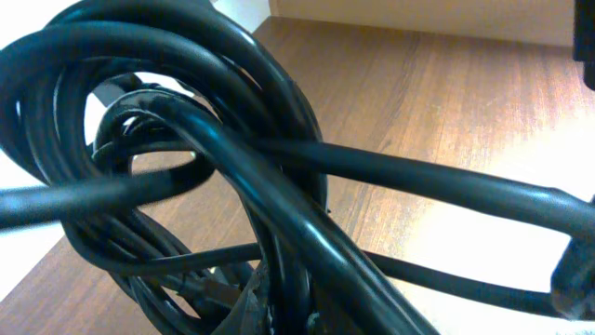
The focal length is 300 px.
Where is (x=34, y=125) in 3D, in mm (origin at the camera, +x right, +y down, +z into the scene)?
(-78, -13, 89)

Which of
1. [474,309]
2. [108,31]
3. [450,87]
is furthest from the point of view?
[450,87]

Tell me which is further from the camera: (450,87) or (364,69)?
(364,69)

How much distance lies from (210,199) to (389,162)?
43.5cm

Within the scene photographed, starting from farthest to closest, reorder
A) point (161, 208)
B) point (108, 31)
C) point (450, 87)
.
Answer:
point (450, 87)
point (161, 208)
point (108, 31)

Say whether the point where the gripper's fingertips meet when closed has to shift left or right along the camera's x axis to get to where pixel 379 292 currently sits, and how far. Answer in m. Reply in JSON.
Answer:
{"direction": "right", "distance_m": 0.019}

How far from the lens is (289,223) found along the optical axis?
71mm

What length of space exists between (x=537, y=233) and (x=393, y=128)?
0.254 m

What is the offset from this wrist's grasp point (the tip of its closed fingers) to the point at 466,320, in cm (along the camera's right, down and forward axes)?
(19.0, 13.7, 24.1)

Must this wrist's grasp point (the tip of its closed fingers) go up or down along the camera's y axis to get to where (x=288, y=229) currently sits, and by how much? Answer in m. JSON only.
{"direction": "up", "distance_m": 0.019}

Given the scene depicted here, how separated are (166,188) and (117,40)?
4.1 centimetres

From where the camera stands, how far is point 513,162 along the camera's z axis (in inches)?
18.15

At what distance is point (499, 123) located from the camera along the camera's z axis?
51.4 cm

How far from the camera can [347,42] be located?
72.4cm

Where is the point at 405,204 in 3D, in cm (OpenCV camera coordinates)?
(15.5, 5.2, 43.5)

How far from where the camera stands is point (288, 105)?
8.3 centimetres

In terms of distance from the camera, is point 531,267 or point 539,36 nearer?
point 531,267

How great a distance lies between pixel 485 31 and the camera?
662 millimetres

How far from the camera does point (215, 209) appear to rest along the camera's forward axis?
0.464m

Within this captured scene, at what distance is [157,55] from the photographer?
7.9 cm

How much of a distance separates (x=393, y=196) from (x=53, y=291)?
19.39 inches

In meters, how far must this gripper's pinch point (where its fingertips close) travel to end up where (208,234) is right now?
0.372

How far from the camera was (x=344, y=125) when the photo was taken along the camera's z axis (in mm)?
548

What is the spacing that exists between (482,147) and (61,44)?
544mm

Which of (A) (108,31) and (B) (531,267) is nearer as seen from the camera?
(A) (108,31)

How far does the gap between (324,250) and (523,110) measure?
615 millimetres

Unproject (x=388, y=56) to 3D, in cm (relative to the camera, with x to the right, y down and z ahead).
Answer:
(20.1, -24.9, 67.0)
